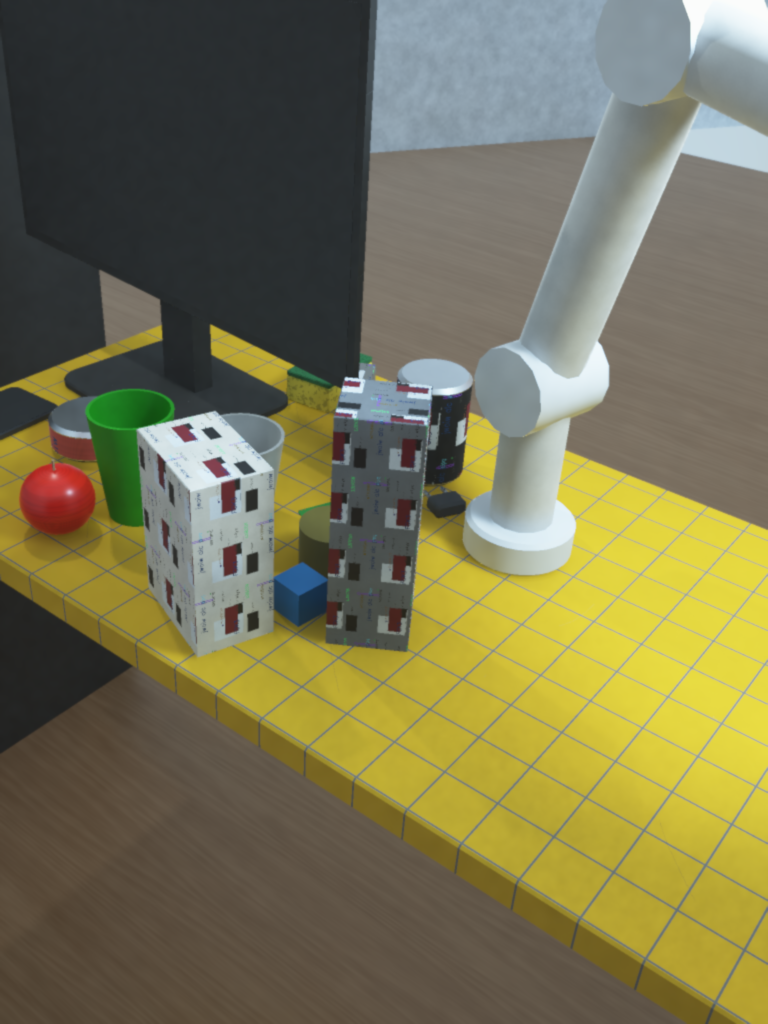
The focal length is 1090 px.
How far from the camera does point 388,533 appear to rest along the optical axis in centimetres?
82.0

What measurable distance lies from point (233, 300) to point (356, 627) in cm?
39.3

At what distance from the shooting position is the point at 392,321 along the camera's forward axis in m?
3.329

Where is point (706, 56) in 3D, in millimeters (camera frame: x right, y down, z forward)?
(198, -279, 666)

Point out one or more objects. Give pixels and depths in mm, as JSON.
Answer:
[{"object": "box", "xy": [376, 511], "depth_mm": 810}]

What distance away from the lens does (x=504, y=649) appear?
2.927 feet

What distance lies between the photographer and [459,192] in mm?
4462

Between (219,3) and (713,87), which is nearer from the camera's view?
(713,87)

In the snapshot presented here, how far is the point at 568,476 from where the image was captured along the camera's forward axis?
1129 mm

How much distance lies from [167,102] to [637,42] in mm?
512

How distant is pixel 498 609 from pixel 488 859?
0.266 meters

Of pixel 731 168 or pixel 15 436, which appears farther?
pixel 731 168

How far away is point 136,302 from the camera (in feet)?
10.950

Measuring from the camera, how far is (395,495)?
80.0 centimetres

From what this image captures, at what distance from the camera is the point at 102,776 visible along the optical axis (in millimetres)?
1750

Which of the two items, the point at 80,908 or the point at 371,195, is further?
the point at 371,195

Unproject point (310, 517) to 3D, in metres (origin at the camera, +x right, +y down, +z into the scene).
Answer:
(-0.065, 0.005, 0.961)

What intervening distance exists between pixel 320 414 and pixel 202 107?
0.348 metres
